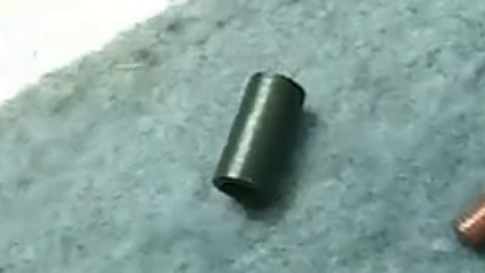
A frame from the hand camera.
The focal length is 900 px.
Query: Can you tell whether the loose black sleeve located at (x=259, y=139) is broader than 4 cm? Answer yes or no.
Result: No
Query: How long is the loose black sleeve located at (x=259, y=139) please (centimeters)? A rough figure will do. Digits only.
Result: 4
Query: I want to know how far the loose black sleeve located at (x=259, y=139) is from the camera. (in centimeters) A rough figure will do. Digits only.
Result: 25
